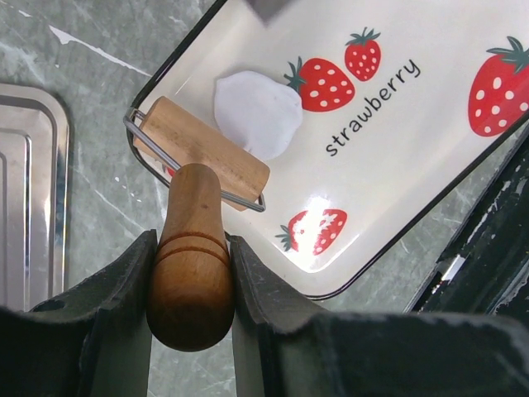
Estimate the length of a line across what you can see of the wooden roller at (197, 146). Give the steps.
Physical span ≈ 9.2 cm
Edge pixels: (147, 114), (262, 189)
Apparent span = sqrt((262 - 147)^2 + (189 - 114)^2) = 137 px
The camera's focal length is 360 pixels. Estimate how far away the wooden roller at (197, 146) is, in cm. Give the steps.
Distance = focal length * physical span / apparent span = 360 * 9.2 / 137 = 24.2 cm
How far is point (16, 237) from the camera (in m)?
0.36
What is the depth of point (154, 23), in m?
0.32
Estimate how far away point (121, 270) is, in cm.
9.9
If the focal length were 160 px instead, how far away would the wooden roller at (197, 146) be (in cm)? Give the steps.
Distance = focal length * physical span / apparent span = 160 * 9.2 / 137 = 10.7 cm
